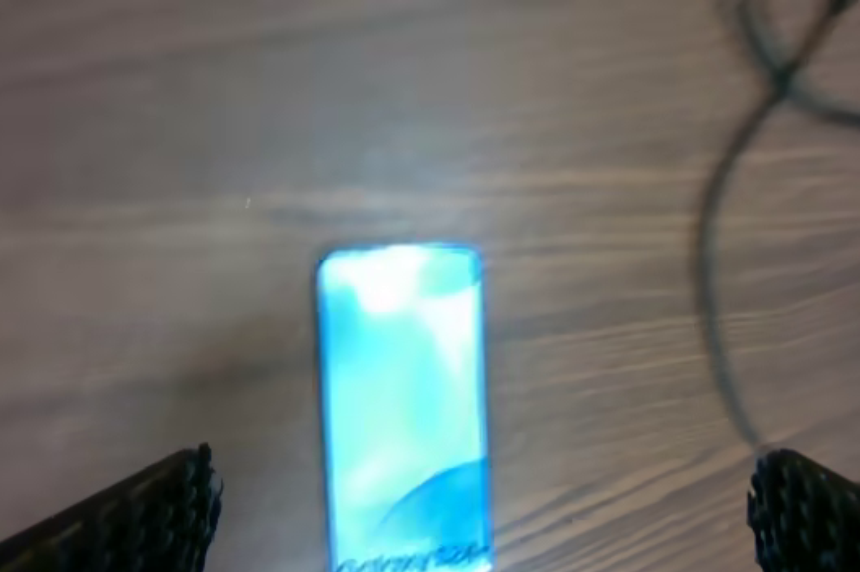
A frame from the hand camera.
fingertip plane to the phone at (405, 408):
4.9 inches.
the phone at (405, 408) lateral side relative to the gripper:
Left.
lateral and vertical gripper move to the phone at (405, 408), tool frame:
1.1 inches left / 3.3 inches down.
